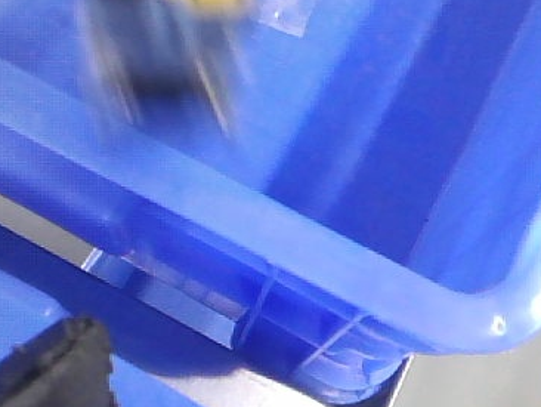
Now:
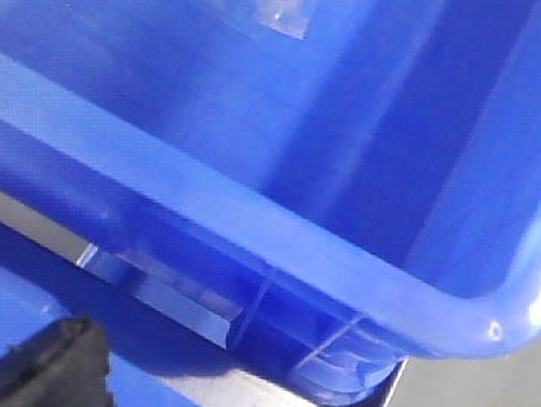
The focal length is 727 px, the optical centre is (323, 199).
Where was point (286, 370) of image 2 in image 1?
[291, 369]
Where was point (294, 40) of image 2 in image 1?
[294, 38]
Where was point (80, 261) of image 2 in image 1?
[85, 264]
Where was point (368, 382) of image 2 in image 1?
[374, 380]
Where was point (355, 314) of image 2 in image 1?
[358, 312]
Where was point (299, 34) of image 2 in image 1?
[299, 32]
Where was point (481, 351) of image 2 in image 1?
[485, 347]
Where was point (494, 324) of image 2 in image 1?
[498, 319]
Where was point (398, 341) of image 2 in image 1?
[402, 338]
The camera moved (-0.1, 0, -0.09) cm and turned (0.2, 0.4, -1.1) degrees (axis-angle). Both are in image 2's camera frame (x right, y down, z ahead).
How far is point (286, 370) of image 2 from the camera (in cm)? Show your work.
In image 1: (291, 369)
Lens distortion: small
Without the rotation = (291, 369) rotated by (-0.2, -0.4, 1.1) degrees = (283, 371)
Disparity in x = 283 - 286 = -3 px, too small to triangulate
Depth ≈ 32.1 cm
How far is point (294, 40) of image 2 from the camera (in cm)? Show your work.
In image 1: (294, 38)
Lens distortion: small
Without the rotation = (294, 38) rotated by (-0.2, -0.4, 1.1) degrees = (292, 40)
Disparity in x = 292 - 294 = -2 px, too small to triangulate
Depth ≈ 41.8 cm
